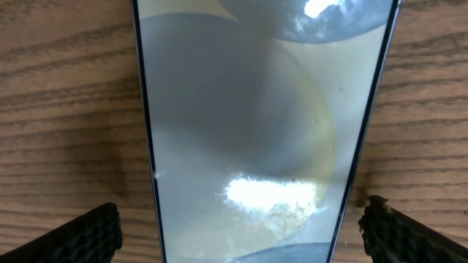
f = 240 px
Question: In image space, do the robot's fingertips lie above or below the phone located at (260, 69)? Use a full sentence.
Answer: The robot's fingertips appear below the phone located at (260, 69) in the 2D image.

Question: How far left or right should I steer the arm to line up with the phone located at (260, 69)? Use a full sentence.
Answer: The left/right displacement of the phone relative to the tool tip is 0.9cm right.

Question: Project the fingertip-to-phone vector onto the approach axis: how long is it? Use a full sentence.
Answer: The forward offset of the phone from the gripper's fingertips along the gripper's axis is 0.7cm.

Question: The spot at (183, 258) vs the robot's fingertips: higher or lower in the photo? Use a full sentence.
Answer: In the photo, the spot at (183, 258) appears lower than the robot's fingertips.

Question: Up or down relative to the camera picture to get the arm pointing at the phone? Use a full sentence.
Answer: In the gripper's camera frame, the direction toward the phone is up.

